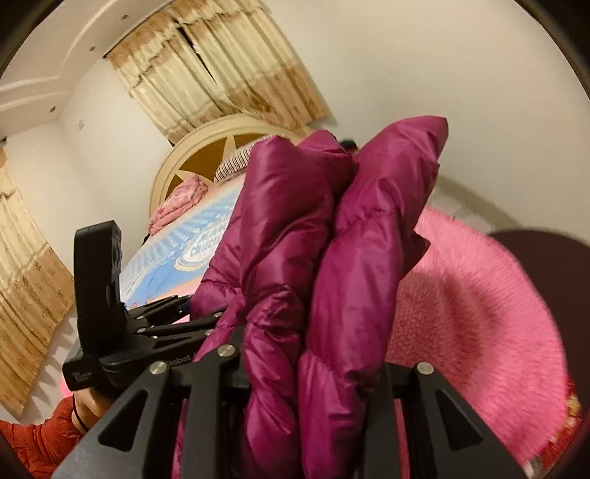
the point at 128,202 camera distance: 1.9 m
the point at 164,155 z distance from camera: 1.7 m
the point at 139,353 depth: 0.1 m
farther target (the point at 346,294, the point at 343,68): The point at 343,68
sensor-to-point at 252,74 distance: 1.4 m
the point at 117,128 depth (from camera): 1.5 m
